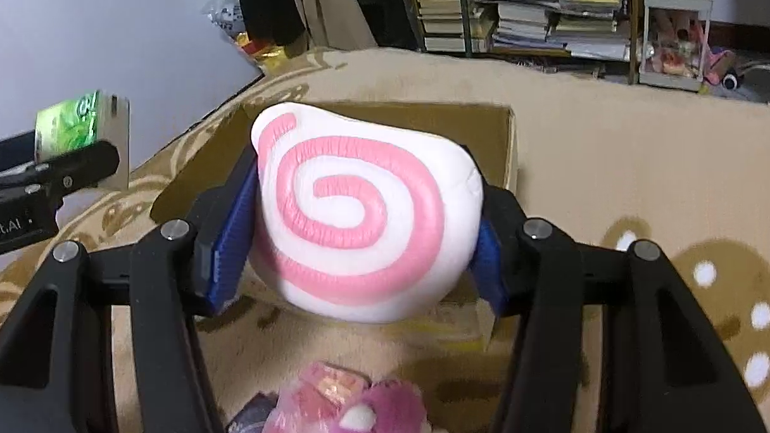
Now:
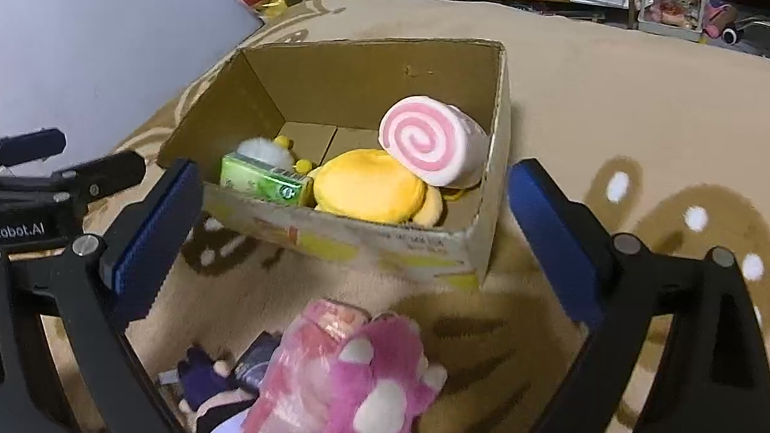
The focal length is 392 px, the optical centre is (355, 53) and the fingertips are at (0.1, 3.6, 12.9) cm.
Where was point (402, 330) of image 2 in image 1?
[405, 397]
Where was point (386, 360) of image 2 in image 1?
[388, 427]
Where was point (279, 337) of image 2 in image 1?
[275, 399]
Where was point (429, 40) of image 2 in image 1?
[436, 104]
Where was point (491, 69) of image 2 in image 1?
[499, 134]
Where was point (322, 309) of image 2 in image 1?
[321, 373]
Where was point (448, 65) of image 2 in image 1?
[455, 130]
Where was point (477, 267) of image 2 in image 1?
[482, 333]
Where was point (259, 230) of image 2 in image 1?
[255, 290]
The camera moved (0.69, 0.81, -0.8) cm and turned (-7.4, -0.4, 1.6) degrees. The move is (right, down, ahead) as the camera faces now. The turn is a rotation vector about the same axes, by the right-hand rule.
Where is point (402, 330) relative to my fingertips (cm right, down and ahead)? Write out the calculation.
In image 1: (405, 397)
Lens distortion: too large to triangulate
Depth ≈ 19.0 cm
Right of the camera ≈ 2.8 cm
Down from the camera ≈ 16.6 cm
From the fingertips = (right, down, depth) − fingertips = (2.8, 16.6, 19.0) − (0.1, 3.6, 12.9) = (2.7, 13.0, 6.1) cm
Between the fingers? no
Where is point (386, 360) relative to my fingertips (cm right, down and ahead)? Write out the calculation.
In image 1: (388, 427)
Lens distortion: too large to triangulate
Depth ≈ 17.3 cm
Right of the camera ≈ 1.8 cm
Down from the camera ≈ 17.7 cm
From the fingertips = (right, down, depth) − fingertips = (1.8, 17.7, 17.3) − (0.1, 3.6, 12.9) = (1.7, 14.1, 4.4) cm
Between the fingers? no
